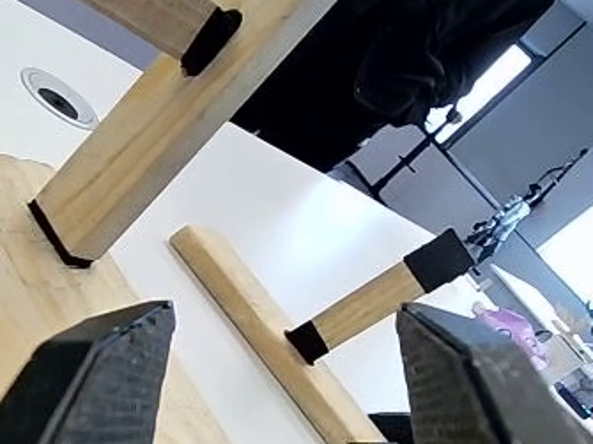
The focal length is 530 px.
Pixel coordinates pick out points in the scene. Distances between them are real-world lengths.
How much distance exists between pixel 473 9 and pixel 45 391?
120.2 cm

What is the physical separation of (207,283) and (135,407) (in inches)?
10.93

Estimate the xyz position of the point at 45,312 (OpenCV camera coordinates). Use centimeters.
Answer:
(-9.5, 3.4, 20.0)

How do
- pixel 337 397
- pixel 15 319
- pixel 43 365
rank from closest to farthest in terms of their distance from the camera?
1. pixel 43 365
2. pixel 15 319
3. pixel 337 397

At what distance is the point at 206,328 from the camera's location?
1.075 ft

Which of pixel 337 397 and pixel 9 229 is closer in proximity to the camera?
pixel 9 229

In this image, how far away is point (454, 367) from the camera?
0.231ft

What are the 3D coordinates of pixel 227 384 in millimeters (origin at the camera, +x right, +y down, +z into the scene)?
(-40, 94, 300)

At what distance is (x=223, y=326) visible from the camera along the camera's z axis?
1.135 ft

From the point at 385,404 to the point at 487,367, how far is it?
413 mm

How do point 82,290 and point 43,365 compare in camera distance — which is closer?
point 43,365

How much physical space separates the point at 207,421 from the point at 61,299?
78 millimetres

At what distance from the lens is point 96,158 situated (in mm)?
231

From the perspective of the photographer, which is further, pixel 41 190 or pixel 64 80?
pixel 64 80

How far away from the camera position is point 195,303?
0.340 metres

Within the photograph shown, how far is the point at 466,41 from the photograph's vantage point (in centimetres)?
116.8

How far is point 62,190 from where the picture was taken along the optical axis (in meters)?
0.233

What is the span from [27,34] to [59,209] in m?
0.269

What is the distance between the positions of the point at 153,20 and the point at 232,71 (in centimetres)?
3.7

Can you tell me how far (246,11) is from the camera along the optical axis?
22.3 centimetres

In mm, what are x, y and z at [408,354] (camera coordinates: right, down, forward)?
(20, 24, 94)

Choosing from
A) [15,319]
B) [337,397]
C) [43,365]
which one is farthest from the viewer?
[337,397]

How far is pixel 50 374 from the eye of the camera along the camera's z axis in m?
0.066
